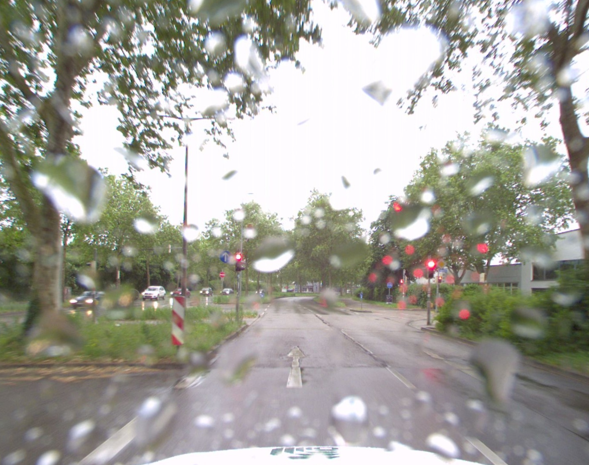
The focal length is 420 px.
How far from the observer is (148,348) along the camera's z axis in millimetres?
9178

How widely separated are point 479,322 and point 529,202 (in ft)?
114

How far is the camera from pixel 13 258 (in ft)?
114

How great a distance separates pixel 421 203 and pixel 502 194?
812cm

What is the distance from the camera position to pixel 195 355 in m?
8.43

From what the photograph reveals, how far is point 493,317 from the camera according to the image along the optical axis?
1238cm

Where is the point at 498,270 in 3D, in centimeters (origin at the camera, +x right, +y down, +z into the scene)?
(2952, 553, 5980)

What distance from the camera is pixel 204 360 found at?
848cm

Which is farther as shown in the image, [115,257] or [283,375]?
[115,257]

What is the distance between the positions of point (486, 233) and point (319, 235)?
20.2 metres

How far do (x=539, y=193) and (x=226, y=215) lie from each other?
1429 inches

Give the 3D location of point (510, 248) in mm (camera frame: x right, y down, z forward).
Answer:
(22680, 1798, 43704)

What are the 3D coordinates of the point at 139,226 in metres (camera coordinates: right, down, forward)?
(-17.09, -0.50, 46.65)

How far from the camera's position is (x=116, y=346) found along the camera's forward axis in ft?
27.7

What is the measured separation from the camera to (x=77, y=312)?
16.1 metres

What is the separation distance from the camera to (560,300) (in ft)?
31.8

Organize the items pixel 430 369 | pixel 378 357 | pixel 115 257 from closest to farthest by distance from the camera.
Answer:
pixel 430 369
pixel 378 357
pixel 115 257

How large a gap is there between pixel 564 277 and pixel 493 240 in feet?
128

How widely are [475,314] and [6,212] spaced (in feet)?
96.7

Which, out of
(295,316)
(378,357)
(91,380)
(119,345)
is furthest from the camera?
(295,316)

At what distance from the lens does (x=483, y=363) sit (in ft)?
28.6

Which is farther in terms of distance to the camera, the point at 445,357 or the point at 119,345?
the point at 445,357
